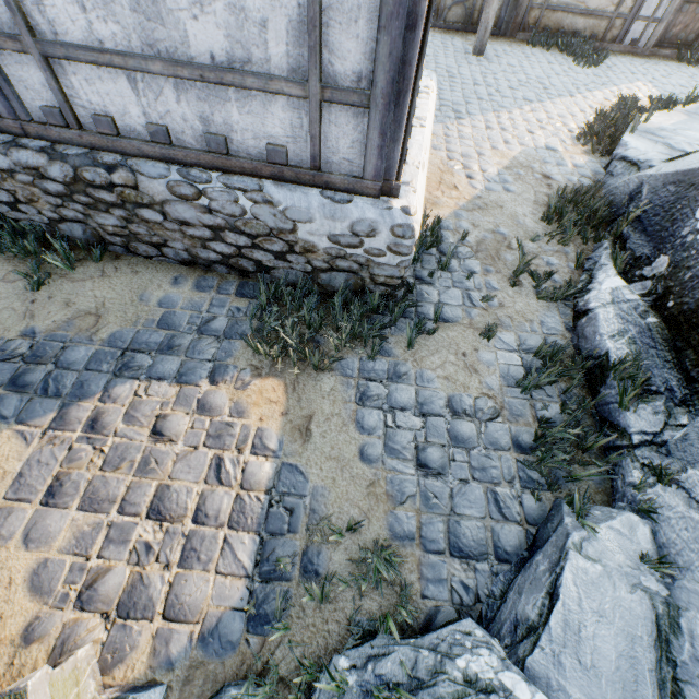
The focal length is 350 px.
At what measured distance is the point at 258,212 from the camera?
293cm

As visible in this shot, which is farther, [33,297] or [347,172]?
[33,297]

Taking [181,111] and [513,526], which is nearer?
[513,526]

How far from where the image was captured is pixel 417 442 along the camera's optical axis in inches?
107

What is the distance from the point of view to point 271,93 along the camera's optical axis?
2.36 meters

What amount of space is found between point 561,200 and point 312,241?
332cm

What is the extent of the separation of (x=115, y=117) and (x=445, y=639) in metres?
4.18

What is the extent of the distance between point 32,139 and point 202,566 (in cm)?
367

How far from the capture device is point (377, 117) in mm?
2350

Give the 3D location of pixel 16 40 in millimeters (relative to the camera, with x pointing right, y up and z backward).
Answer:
(-2275, 2110, -2391)

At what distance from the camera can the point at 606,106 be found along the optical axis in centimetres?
701

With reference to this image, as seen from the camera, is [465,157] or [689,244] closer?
[689,244]

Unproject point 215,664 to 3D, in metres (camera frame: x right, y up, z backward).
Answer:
(-0.73, -1.72, -1.91)

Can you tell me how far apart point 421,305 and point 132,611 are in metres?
3.17

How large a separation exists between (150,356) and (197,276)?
992mm

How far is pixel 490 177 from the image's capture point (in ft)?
16.7

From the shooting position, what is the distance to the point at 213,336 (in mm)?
3141

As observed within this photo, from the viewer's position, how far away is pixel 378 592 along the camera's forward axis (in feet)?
7.03

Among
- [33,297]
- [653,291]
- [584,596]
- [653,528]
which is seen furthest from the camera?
[653,291]

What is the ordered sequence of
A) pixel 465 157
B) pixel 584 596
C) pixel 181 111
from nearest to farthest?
pixel 584 596 < pixel 181 111 < pixel 465 157

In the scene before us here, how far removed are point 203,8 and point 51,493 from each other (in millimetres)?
3208

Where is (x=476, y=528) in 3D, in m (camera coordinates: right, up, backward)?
(0.87, -1.22, -2.39)

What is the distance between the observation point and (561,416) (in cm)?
293
